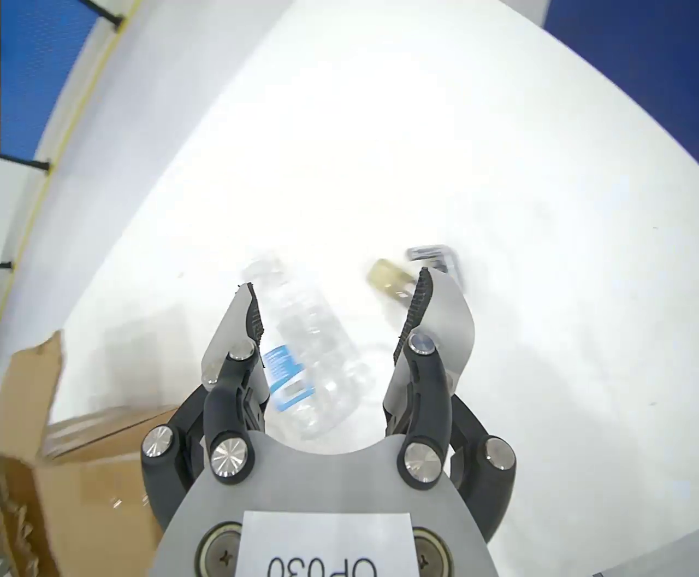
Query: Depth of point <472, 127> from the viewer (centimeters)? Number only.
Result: 20.7
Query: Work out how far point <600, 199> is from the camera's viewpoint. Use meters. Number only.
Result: 0.169
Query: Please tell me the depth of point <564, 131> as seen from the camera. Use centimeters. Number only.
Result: 17.9
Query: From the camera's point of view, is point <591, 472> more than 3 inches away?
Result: yes
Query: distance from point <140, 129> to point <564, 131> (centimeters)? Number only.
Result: 202.0
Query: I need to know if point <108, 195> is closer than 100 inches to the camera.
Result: yes
